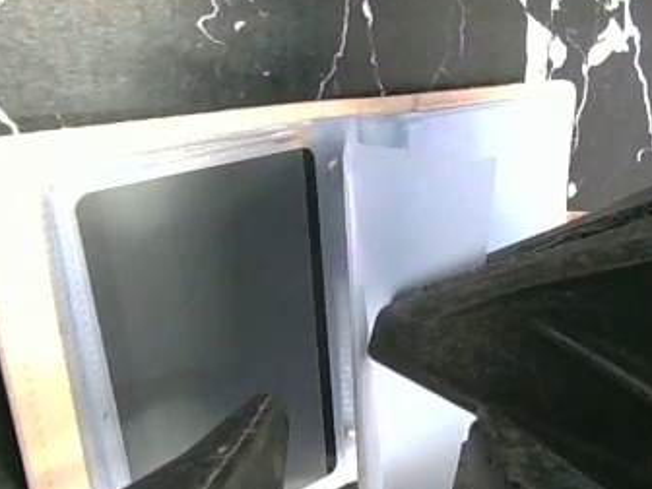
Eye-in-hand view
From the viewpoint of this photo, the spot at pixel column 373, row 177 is 180 mm away.
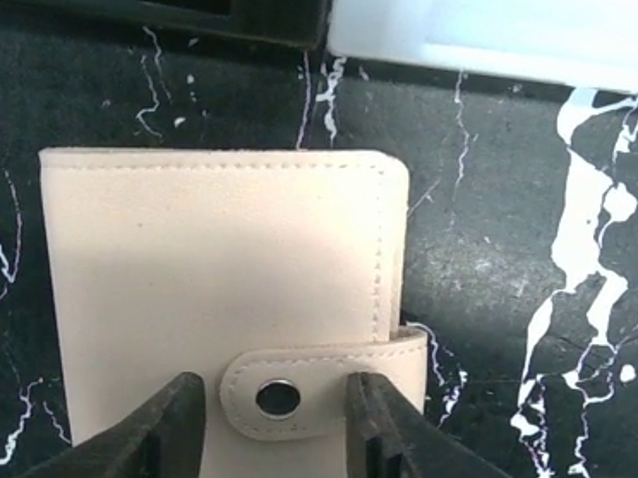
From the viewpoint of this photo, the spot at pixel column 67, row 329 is 146 mm away.
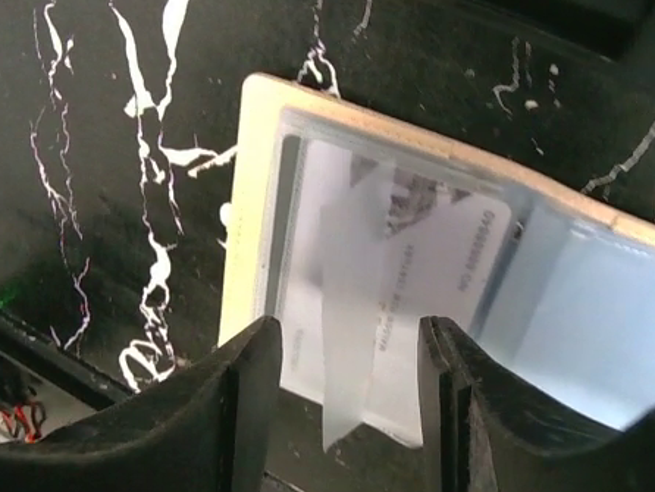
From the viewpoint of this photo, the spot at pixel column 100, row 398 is 285 mm away.
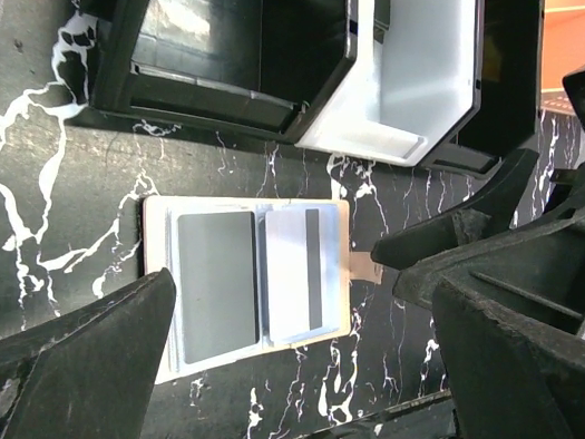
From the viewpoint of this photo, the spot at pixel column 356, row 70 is 240 mm away.
